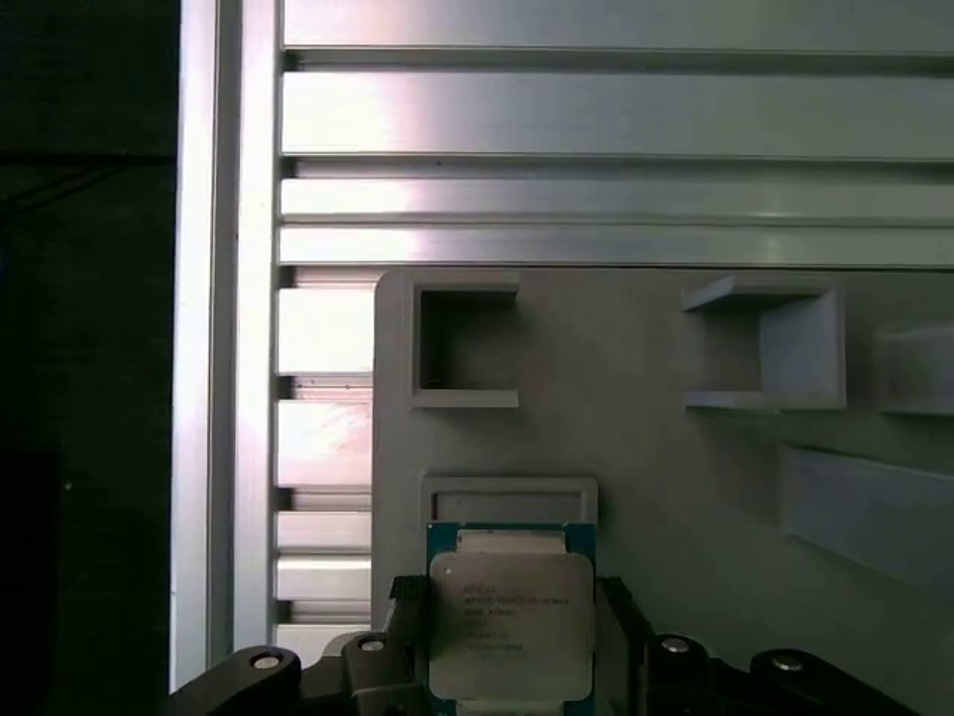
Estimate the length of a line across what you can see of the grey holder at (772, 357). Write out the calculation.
Physical span: about 3.7 cm
Edges: (764, 279), (764, 409)
Span in pixels = 409 - 279 = 130 px
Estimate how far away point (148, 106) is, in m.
1.053
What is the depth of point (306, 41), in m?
0.215
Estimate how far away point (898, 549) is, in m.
0.151
